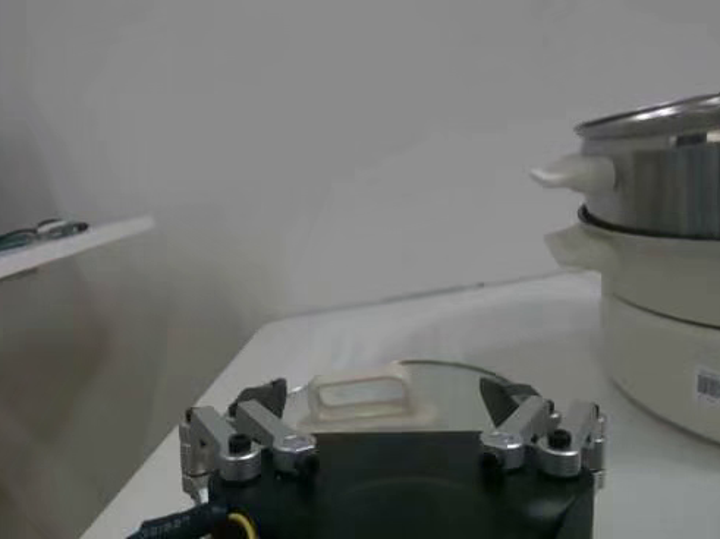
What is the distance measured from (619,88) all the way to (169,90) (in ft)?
2.10

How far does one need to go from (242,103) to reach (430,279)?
0.39 meters

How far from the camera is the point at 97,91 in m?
0.74

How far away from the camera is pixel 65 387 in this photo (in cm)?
88.7

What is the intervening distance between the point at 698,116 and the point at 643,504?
8.94 inches

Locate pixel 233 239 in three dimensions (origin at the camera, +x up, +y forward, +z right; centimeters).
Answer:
(4.8, 76.8, -20.1)

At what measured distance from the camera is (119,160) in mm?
760

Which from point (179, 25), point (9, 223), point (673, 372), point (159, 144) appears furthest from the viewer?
point (9, 223)

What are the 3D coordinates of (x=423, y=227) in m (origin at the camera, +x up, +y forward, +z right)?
(0.062, 0.724, 0.094)

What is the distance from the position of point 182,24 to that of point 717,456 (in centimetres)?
78.5

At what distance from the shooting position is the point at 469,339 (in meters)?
0.56

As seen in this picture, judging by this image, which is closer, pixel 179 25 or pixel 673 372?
pixel 673 372

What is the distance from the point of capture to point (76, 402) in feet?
2.93

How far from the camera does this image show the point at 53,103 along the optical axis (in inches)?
29.58

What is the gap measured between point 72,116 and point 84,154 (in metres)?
0.06

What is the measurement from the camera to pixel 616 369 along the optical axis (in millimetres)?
390

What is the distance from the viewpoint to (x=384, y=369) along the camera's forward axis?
0.38 metres

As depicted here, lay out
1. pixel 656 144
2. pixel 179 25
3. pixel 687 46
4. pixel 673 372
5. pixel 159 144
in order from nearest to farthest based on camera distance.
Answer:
pixel 656 144
pixel 673 372
pixel 687 46
pixel 179 25
pixel 159 144

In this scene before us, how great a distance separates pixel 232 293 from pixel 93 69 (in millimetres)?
401

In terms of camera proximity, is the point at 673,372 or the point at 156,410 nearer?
the point at 673,372

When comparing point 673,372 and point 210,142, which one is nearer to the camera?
point 673,372

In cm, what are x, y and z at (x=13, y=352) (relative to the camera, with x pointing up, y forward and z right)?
(-15.4, 88.3, -64.3)

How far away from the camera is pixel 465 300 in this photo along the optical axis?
68.9 cm
